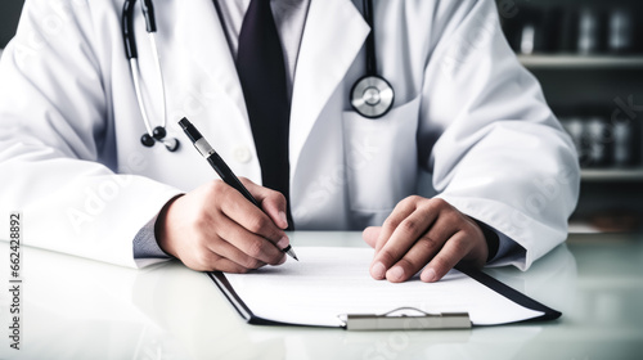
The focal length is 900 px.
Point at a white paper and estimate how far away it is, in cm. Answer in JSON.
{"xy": [362, 293], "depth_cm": 72.2}
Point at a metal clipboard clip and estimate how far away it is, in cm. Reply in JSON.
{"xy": [405, 320], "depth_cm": 64.5}
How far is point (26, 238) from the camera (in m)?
0.90
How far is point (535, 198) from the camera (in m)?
0.96
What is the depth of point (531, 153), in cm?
102.4
